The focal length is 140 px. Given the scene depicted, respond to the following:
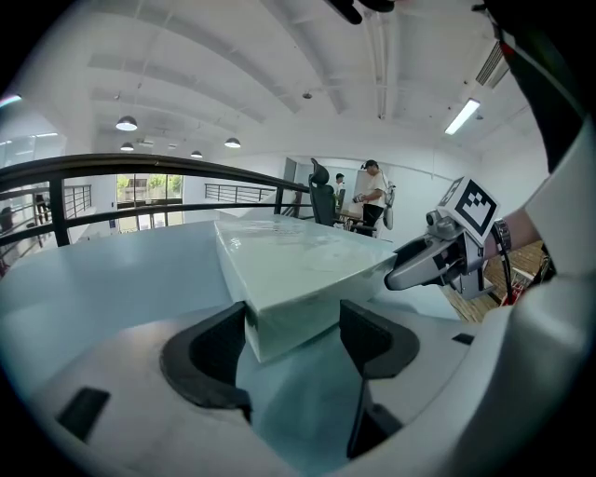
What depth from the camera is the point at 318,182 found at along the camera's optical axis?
3.551ft

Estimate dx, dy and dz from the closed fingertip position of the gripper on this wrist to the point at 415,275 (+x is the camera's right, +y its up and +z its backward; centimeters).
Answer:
(13.4, 0.5, -2.1)

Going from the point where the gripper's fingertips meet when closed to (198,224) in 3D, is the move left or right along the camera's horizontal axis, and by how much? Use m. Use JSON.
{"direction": "left", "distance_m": 0.380}

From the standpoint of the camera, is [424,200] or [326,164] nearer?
[424,200]

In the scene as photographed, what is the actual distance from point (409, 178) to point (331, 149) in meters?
2.298

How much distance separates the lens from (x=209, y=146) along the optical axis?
5671 mm

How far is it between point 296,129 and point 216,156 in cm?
444.5

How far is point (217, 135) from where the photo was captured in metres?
4.889

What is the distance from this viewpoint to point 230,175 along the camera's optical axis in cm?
76.5

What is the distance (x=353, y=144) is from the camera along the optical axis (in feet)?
11.102

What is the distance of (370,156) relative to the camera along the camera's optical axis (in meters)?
3.243

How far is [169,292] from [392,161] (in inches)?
173.78

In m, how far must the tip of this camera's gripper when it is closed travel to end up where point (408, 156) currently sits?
4.446

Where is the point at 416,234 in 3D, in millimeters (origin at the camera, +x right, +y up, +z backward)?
(3329, 1, -3135)

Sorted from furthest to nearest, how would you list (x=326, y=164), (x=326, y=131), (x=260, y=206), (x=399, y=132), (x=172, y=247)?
(x=326, y=164) > (x=326, y=131) > (x=399, y=132) > (x=260, y=206) > (x=172, y=247)

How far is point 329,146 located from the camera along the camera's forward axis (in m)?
3.708

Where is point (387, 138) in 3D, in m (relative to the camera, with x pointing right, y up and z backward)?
(2.470, 2.561, -2.898)

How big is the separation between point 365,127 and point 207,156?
6.994 meters

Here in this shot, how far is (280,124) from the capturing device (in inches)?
165.31

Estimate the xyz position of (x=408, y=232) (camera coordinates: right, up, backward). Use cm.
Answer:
(311.9, 5.3, -325.1)

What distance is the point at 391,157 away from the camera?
9.781ft

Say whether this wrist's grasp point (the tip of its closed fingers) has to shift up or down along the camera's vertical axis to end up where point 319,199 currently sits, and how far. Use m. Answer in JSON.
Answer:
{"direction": "up", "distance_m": 0.302}

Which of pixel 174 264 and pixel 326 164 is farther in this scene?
pixel 326 164

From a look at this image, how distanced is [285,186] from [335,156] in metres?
3.243

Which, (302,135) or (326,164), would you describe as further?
(326,164)

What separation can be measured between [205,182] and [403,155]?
8.649 metres

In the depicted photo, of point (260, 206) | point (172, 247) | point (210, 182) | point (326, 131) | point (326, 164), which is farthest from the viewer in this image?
point (210, 182)
